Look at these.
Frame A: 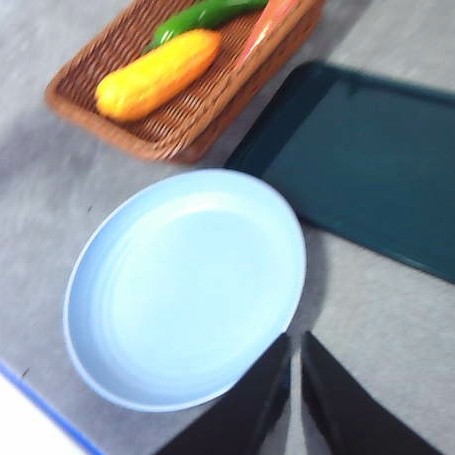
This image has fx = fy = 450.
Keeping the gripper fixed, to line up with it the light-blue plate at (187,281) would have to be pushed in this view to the right.
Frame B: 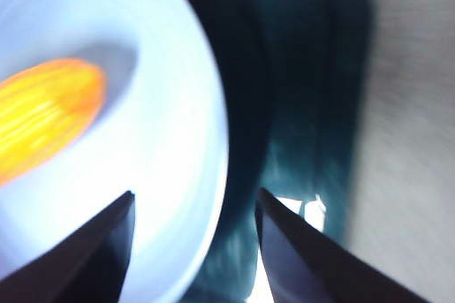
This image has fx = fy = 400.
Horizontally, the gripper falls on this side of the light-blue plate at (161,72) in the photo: right
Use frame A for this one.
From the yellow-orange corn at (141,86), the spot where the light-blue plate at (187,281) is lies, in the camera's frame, 2.2 inches to the right, 7.0 inches down and 2.0 inches back.
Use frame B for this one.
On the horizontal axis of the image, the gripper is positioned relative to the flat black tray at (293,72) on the left.
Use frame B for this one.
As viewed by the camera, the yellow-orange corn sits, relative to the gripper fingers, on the left.
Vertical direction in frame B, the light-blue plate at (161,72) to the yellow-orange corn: down.
